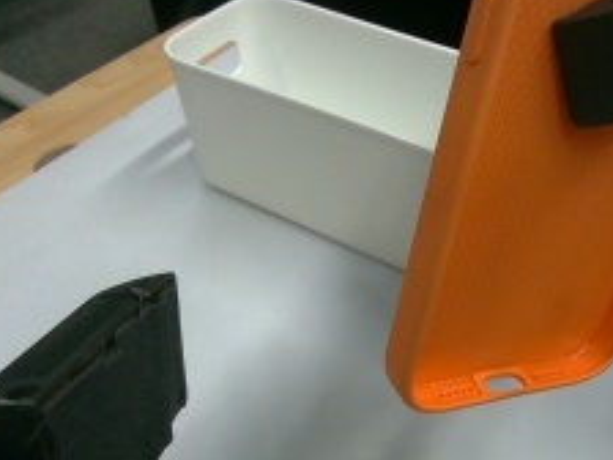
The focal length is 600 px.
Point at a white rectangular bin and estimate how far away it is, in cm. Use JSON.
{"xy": [318, 64], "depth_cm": 38.7}
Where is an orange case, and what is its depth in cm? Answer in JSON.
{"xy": [559, 201], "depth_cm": 13.6}
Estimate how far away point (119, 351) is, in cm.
7.6
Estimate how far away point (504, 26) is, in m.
0.10
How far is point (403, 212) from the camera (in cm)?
31.2
